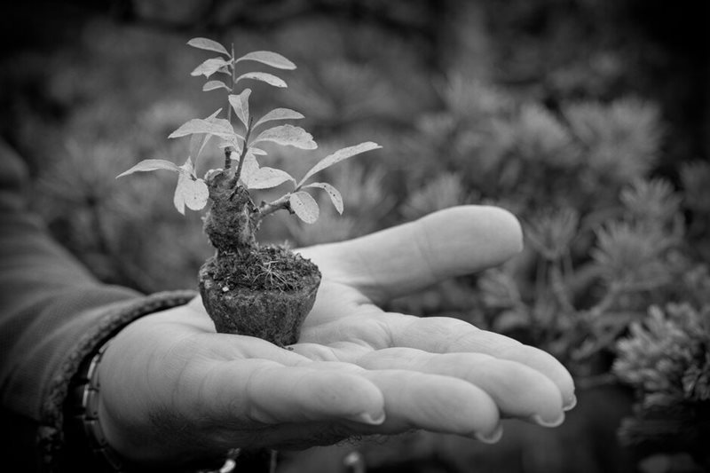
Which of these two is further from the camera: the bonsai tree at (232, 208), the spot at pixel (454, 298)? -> the spot at pixel (454, 298)
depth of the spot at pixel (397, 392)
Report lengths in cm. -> 24.8 centimeters
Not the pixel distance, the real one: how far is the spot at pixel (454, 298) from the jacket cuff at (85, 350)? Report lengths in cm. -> 16.0 centimeters
